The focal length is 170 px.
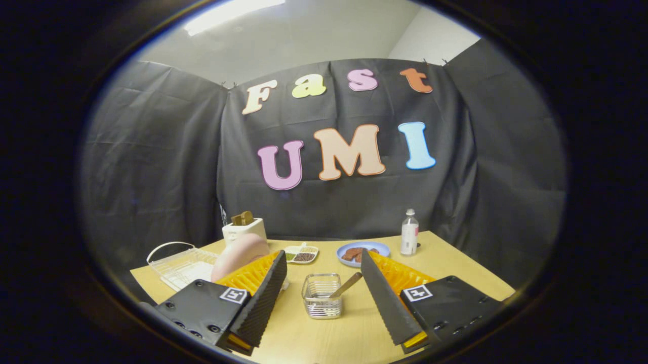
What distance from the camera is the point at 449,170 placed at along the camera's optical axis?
70.1 cm

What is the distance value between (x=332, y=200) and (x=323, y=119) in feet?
1.792

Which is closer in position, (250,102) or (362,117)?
(362,117)

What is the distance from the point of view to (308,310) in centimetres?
24.8

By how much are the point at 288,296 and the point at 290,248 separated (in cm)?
32.7

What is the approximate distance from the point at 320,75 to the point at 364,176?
89.0 cm

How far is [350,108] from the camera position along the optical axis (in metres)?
0.870

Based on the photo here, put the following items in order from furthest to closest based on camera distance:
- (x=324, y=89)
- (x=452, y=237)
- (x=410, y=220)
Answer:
(x=324, y=89), (x=452, y=237), (x=410, y=220)

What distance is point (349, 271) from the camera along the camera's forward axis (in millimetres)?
461

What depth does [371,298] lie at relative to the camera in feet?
0.995

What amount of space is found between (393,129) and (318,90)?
1.883 feet

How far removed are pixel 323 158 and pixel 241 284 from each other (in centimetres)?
86.5

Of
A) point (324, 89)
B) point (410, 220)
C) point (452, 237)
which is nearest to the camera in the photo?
point (410, 220)

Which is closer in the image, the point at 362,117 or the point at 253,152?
the point at 362,117

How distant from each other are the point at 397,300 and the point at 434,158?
0.899 meters

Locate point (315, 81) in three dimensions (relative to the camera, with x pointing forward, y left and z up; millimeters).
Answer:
(913, 88, 850)

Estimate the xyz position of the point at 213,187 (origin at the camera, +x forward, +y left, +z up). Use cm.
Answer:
(93.5, 77.8, 0.7)

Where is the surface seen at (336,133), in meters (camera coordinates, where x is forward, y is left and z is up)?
(0.885, -0.048, 0.356)

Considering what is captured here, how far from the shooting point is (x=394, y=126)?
2.674 feet

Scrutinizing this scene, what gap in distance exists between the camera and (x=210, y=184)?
2.988 feet

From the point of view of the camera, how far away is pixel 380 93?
82.3 centimetres

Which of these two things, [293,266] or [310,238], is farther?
[310,238]

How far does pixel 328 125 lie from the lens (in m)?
0.897
